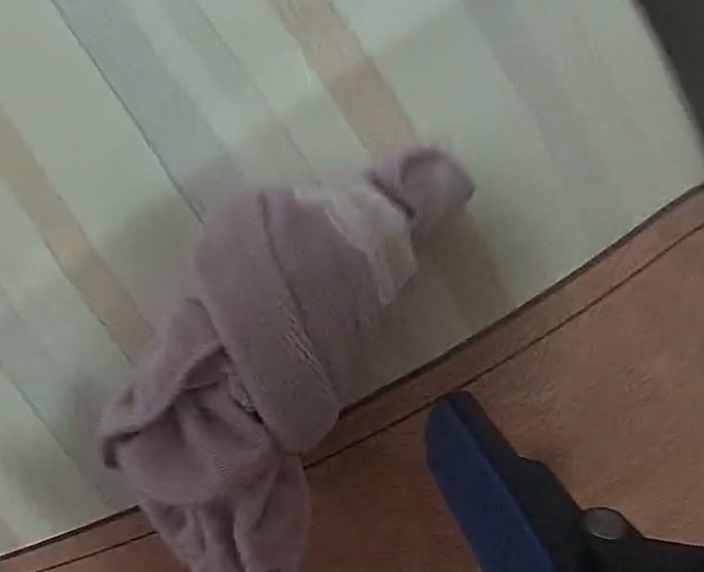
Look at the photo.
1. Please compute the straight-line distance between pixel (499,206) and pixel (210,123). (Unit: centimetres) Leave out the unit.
7.7
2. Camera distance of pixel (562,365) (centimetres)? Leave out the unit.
17.0
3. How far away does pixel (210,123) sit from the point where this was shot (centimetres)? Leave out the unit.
14.3
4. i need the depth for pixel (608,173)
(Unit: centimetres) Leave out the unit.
15.5
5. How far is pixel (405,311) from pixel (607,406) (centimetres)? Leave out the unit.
7.6
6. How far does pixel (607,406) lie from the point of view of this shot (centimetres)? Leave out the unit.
17.6
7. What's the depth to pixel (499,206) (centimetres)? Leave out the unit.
15.5
